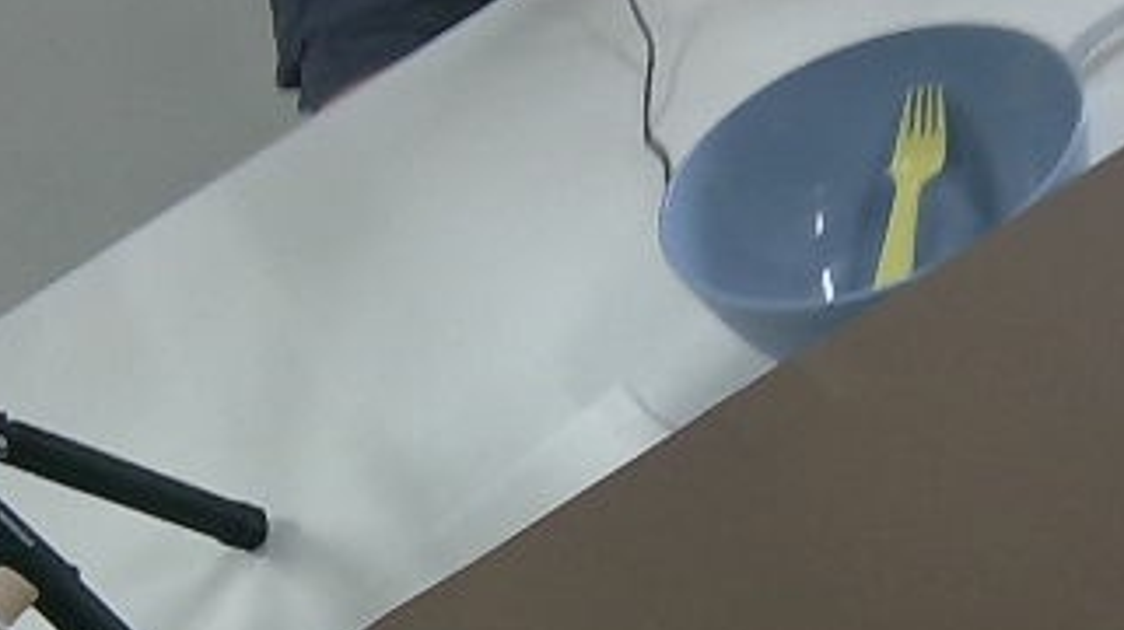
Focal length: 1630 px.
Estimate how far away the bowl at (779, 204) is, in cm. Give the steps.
True size ~ 18.9 cm
Opposite edges: (684, 279), (1056, 50)
Apparent size = sqrt((1056 - 684)**2 + (279 - 50)**2) = 437 px
Distance = focal length * true size / apparent size = 1630 * 18.9 / 437 = 70.5 cm
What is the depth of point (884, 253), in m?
0.77
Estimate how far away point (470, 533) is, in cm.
82.4
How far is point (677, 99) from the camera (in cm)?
101.4
